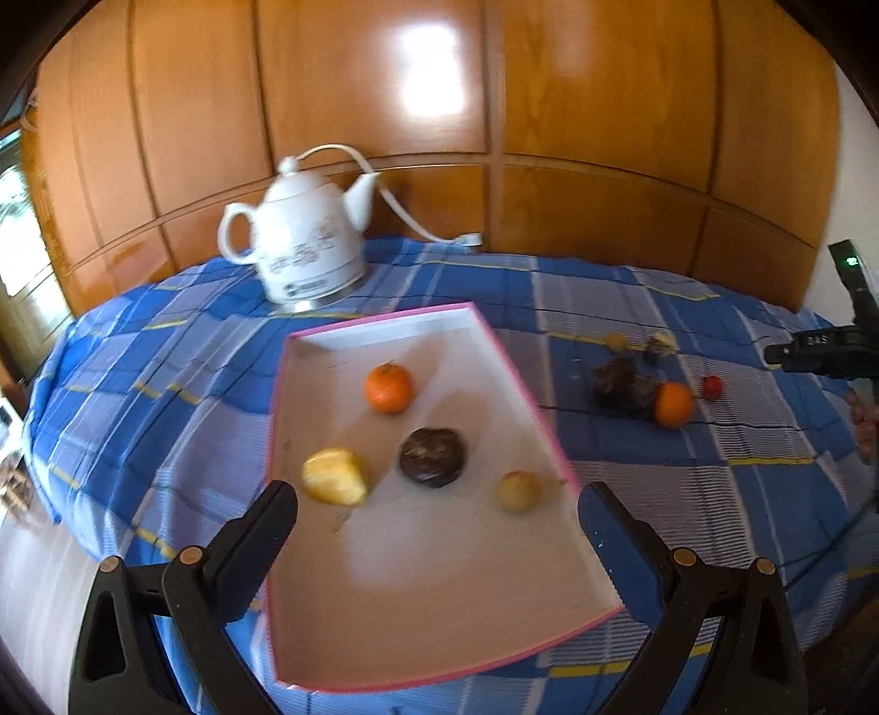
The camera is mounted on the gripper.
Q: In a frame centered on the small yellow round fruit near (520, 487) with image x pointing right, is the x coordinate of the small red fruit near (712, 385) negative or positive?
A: positive
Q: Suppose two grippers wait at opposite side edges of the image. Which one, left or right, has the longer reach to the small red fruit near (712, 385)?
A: left
